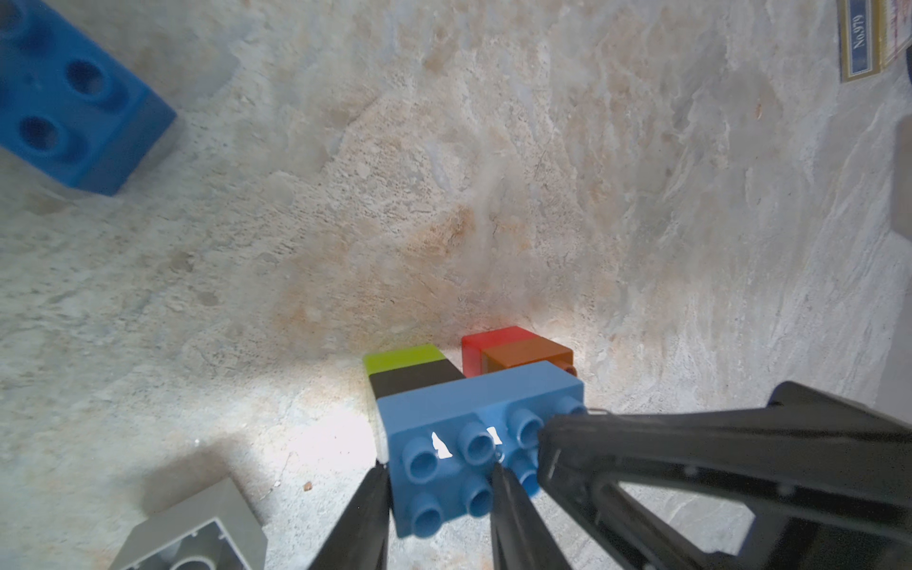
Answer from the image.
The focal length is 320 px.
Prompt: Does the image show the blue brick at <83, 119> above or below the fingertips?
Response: Above.

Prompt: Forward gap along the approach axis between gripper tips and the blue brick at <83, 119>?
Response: 0.025m.

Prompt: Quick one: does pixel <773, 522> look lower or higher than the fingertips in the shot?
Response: Lower.

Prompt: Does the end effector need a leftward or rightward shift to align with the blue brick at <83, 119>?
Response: Left.

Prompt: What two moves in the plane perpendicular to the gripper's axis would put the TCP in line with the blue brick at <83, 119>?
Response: 0.086m to the left, 0.090m up.

